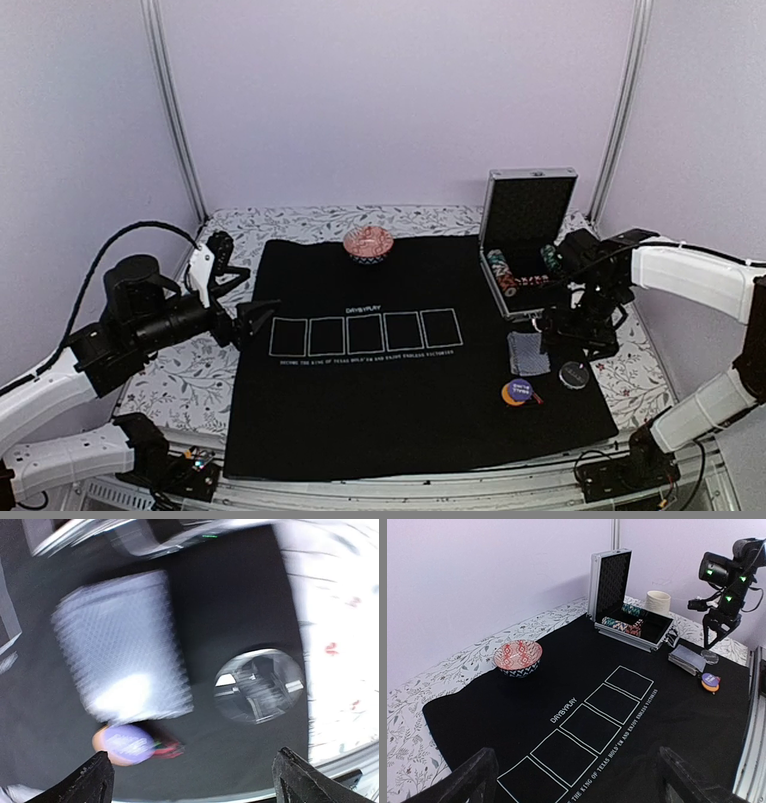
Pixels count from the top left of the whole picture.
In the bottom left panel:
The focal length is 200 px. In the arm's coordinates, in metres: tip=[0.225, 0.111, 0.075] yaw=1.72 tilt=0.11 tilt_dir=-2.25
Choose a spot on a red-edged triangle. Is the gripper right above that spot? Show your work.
Red-edged triangle: at (169, 747)
Spot straight below the gripper: (198, 696)
Error right in the image ≈ -0.028 m
Error up in the image ≈ -0.057 m
Image right, in the arm's axes = (cos(yaw), sin(yaw)) = (cos(1.72), sin(1.72)) = (-0.149, 0.989)
Image up, in the arm's axes = (-sin(yaw), cos(yaw)) = (-0.989, -0.149)
Move = error right × image right + error up × image up = -0.028 × (-0.149, 0.989) + (-0.057) × (-0.989, -0.149) = (0.061, -0.019) m
New position = tip + move = (0.225, 0.111) + (0.061, -0.019) = (0.286, 0.092) m
Length of the move = √(0.061² + (-0.019)²) = 0.064 m
Lined up (within 0.02 m)? 0.064 ≥ 0.02, so no
